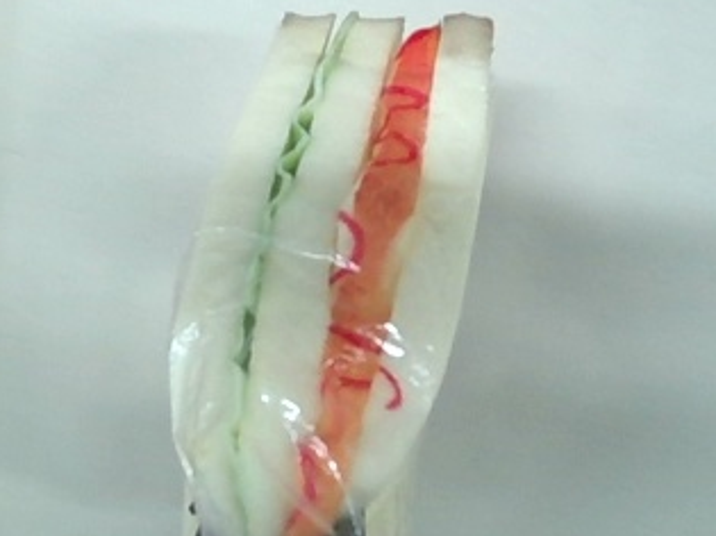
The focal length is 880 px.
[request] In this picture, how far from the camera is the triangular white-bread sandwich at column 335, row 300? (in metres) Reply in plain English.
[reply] Depth: 0.139 m.
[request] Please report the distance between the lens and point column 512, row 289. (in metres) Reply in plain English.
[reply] It's 0.273 m away.
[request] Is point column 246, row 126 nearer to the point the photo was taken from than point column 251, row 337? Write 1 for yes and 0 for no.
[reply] 0
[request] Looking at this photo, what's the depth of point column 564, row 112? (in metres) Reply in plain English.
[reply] Around 0.258 m.
